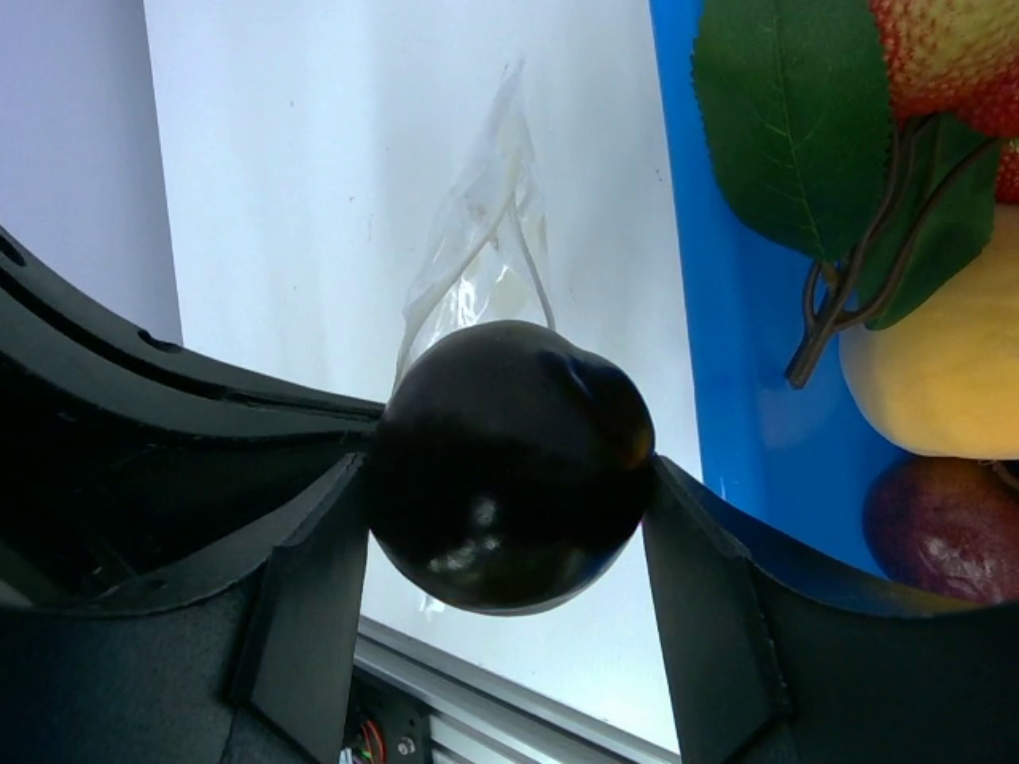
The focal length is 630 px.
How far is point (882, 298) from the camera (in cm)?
17.7
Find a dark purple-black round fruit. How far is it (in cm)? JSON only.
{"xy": [507, 468], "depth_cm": 11.8}
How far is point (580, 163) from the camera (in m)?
0.34
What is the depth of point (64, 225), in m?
0.62
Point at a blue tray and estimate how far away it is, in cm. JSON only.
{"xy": [793, 457], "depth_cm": 19.1}
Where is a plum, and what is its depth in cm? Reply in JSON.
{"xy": [940, 516], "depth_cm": 20.8}
